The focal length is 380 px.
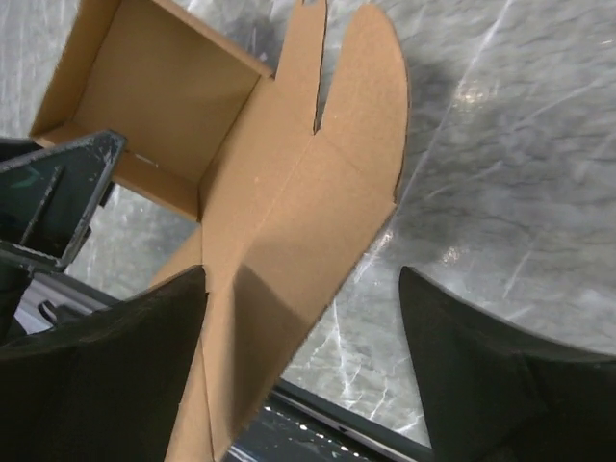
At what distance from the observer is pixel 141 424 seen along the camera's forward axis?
9.1 centimetres

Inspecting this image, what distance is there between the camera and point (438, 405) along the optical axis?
98mm

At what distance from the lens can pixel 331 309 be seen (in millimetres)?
279

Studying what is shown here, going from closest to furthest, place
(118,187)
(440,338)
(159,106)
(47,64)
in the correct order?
(440,338)
(159,106)
(118,187)
(47,64)

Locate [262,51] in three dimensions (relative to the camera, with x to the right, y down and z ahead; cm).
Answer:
(-3.8, -12.8, 27.2)

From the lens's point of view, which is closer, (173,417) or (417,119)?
(173,417)

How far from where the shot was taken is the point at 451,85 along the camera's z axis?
208 millimetres

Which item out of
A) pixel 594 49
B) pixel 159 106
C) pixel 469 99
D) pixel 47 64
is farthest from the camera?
pixel 47 64

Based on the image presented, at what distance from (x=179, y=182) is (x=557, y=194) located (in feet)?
0.794

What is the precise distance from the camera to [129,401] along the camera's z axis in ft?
0.282

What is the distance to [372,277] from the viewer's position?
0.256 metres

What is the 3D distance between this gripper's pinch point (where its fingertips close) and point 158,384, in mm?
65

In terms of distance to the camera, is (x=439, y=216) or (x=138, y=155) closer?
(x=439, y=216)

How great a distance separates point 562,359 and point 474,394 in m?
0.023

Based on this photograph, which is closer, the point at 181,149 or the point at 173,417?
the point at 173,417

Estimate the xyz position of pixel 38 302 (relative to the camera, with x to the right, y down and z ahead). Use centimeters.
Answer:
(-41.6, 11.1, 56.4)

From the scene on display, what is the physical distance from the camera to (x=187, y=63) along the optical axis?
0.254 metres

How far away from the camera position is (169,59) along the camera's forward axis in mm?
251

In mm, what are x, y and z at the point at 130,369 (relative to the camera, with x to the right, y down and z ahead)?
(-42, 32, 86)

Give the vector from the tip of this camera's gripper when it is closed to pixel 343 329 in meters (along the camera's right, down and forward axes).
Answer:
(0.026, 0.055, 0.127)

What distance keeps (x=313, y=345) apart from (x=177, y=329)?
0.638 feet

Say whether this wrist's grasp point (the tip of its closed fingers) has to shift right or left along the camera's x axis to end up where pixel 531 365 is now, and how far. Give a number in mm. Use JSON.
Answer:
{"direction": "right", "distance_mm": 38}

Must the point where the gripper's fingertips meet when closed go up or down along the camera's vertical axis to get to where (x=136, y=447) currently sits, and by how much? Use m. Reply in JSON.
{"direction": "down", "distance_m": 0.034}

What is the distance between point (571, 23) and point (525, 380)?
0.621ft

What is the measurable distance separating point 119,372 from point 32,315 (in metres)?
0.652

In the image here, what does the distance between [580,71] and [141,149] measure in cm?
27.1

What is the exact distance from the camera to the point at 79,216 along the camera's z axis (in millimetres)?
214
